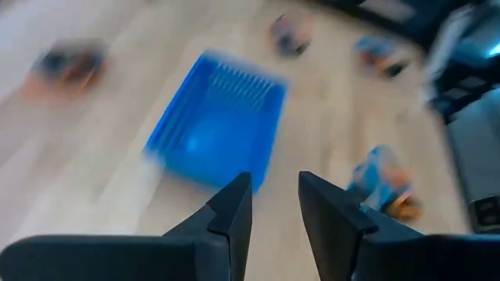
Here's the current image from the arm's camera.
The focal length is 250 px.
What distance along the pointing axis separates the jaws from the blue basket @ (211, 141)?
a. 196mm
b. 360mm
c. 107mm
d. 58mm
a
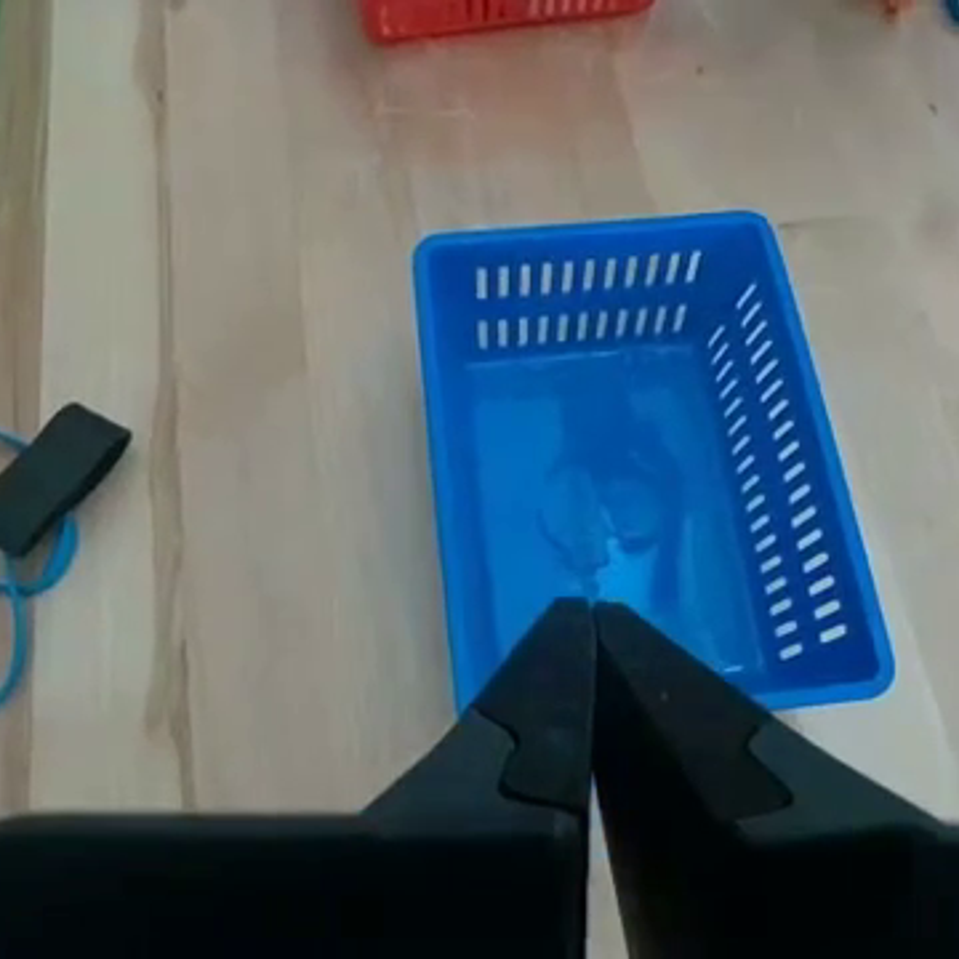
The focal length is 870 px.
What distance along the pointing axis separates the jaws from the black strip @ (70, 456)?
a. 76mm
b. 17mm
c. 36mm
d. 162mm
d
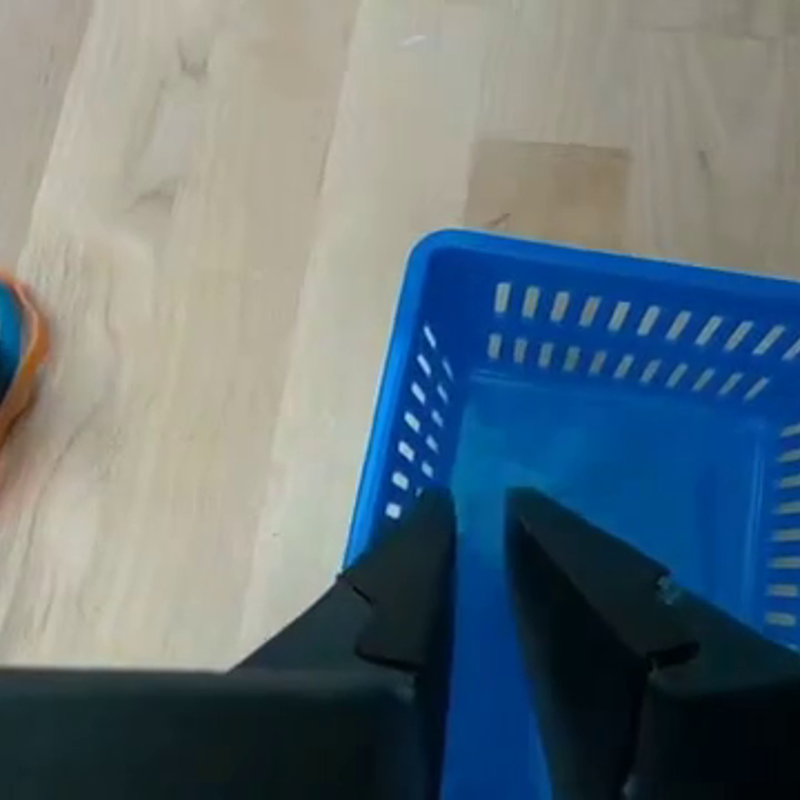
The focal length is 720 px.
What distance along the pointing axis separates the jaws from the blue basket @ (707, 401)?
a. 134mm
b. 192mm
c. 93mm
c
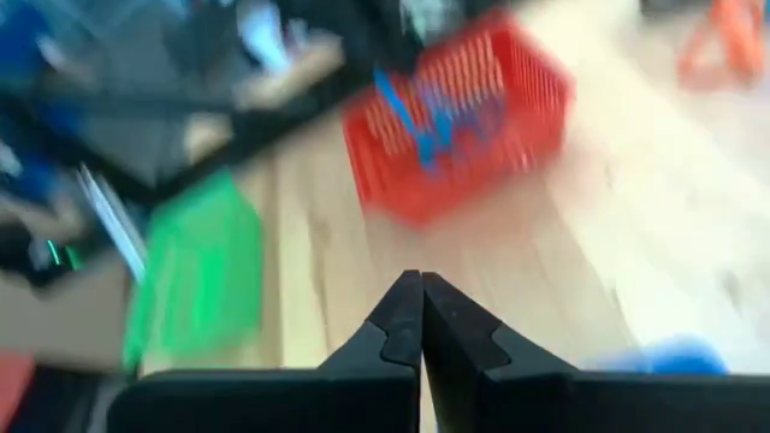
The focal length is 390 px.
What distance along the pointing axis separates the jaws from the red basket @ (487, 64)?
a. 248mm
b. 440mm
a
